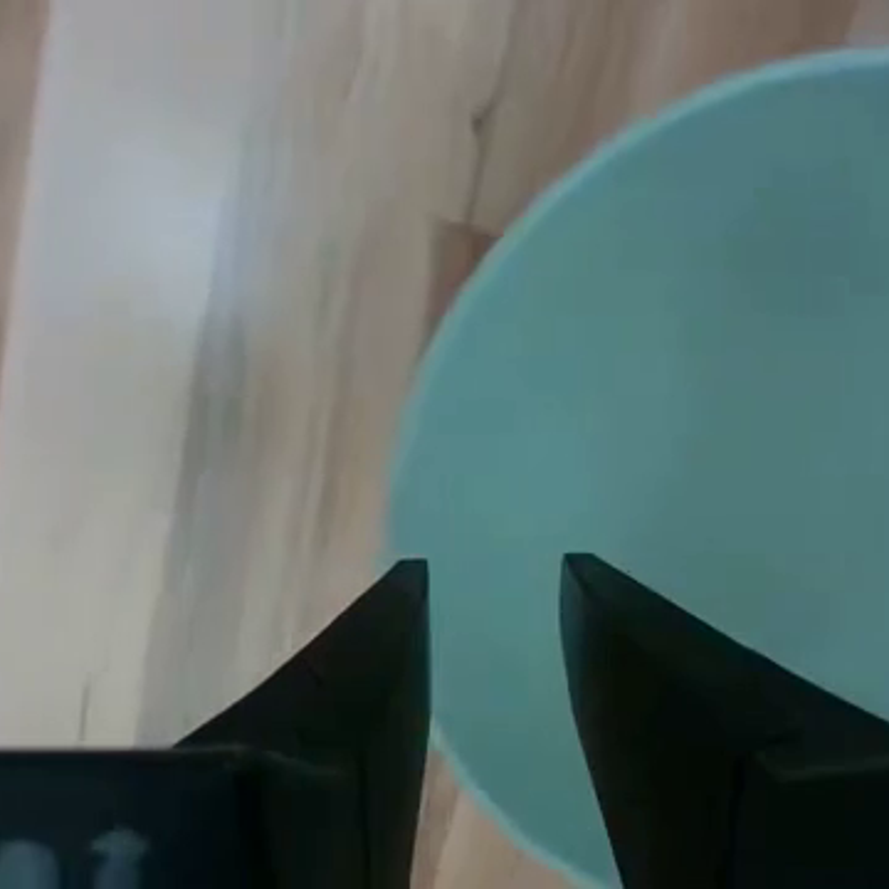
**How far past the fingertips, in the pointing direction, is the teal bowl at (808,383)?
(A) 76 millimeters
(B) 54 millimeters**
A

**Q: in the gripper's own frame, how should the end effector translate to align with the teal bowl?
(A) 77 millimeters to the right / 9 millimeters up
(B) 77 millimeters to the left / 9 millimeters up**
A

